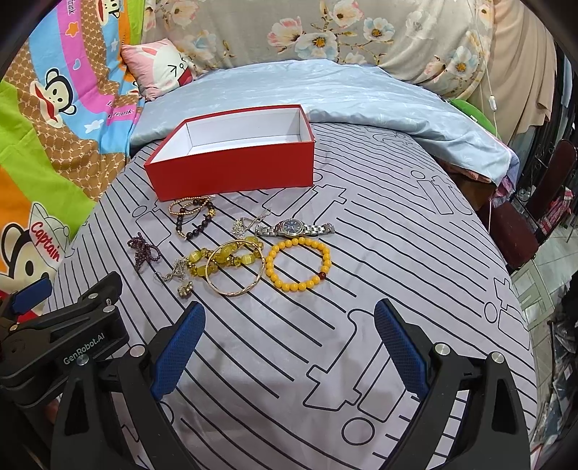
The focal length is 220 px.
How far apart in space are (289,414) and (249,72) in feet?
3.867

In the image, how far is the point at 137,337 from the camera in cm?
16.7

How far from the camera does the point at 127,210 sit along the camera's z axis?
28.5 cm

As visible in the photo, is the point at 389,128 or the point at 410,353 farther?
the point at 389,128

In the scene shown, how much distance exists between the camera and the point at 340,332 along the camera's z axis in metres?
0.176

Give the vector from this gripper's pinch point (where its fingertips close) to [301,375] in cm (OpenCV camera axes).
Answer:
(0.8, 6.6, 2.4)

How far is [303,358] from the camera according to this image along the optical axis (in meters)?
0.162

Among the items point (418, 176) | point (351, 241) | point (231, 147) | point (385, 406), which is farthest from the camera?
point (231, 147)

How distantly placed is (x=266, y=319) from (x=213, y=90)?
78.1 cm

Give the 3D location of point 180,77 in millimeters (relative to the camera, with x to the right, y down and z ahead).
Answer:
(-531, -799, 760)

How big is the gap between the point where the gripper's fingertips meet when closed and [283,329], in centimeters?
6.2

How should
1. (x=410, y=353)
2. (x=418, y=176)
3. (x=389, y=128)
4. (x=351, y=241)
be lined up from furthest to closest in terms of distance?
(x=389, y=128), (x=418, y=176), (x=351, y=241), (x=410, y=353)

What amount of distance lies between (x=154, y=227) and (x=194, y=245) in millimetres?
77

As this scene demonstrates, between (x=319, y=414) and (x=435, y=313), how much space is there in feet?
0.459

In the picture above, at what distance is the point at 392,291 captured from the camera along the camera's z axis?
0.641 feet

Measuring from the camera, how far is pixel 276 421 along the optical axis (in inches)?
5.03

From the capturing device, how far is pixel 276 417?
0.130 meters

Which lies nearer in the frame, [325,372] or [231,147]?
[325,372]

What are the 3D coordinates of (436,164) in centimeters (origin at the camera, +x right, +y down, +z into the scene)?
(29.2, -15.7, 35.6)

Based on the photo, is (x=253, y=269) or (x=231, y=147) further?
(x=231, y=147)

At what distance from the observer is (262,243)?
234 millimetres

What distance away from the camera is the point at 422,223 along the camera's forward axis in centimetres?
24.7

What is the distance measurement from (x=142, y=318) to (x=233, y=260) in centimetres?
11.6

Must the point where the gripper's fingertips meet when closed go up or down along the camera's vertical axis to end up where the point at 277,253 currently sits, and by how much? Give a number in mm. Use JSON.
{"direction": "up", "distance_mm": 26}

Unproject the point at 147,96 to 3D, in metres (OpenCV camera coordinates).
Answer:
(-0.620, -0.638, 0.669)

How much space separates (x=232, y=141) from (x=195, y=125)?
86 mm

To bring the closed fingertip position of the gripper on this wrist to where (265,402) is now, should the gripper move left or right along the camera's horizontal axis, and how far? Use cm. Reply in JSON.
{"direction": "left", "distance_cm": 2.0}
